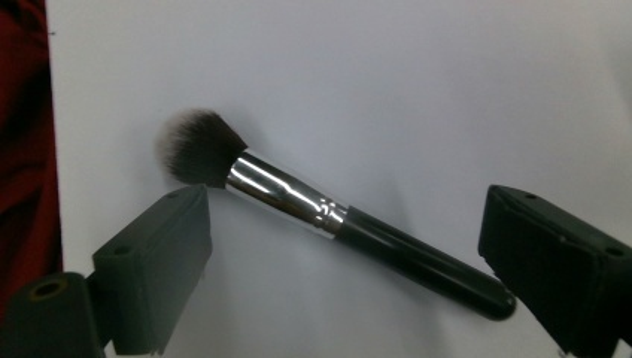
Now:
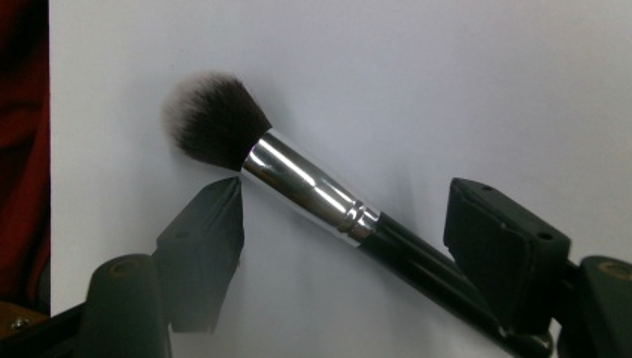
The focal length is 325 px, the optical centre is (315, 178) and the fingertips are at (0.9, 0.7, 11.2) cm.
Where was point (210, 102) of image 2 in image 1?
[194, 132]
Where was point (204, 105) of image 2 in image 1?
[189, 134]
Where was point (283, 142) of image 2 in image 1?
[259, 158]
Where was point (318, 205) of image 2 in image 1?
[294, 207]
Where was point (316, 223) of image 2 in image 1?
[295, 222]
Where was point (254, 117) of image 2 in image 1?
[232, 140]
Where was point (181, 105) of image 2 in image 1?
[169, 137]
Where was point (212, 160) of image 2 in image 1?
[200, 180]
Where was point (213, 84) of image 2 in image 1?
[195, 117]
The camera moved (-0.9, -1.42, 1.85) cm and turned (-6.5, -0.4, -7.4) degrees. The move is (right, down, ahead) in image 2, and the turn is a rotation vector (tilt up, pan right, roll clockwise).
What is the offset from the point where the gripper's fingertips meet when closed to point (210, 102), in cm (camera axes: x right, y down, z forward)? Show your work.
Same point in image 1: (194, 132)
Lens distortion: small
Without the rotation = (194, 132) rotated by (6.5, 0.4, 7.4) degrees = (203, 78)
Shift in y = 78 - 102 = -24 px
Pixels from centre = 78 - 178 = -100 px
Depth = (focal length · move down - pixels from centre · move ahead) / shift = (325 · (-1.42) - (-100) · 1.85) / (-24) = (-461.5 - (-185)) / (-24) = -276.5 / (-24) = 11.5 cm
Right of the camera = (x - centre x) · depth / focal length = (210 - 315) · 11.5 / 325 = -3.7 cm
Down from the camera = (y - centre y) · depth / focal length = (102 - 178) · 11.5 / 325 = -2.7 cm
Offset = (right, down, depth) - fingertips = (-3.7, -2.7, 11.5) - (0.9, 0.7, 11.2) = (-4.6, -3.4, 0.3) cm
Between the fingers? no
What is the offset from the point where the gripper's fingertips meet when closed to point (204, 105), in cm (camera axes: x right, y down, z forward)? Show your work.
Same point in image 1: (189, 134)
Lens distortion: small
Without the rotation = (189, 134) rotated by (6.5, 0.4, 7.4) degrees = (198, 80)
Shift in y = 80 - 105 = -25 px
Pixels from centre = 80 - 178 = -98 px
Depth = (focal length · move down - pixels from centre · move ahead) / shift = (325 · (-1.42) - (-98) · 1.85) / (-25) = (-461.5 - (-181.3)) / (-25) = -280.2 / (-25) = 11.2 cm
Right of the camera = (x - centre x) · depth / focal length = (204 - 315) · 11.2 / 325 = -3.8 cm
Down from the camera = (y - centre y) · depth / focal length = (105 - 178) · 11.2 / 325 = -2.5 cm
Offset = (right, down, depth) - fingertips = (-3.8, -2.5, 11.2) - (0.9, 0.7, 11.2) = (-4.7, -3.2, 0.0) cm
Between the fingers? no
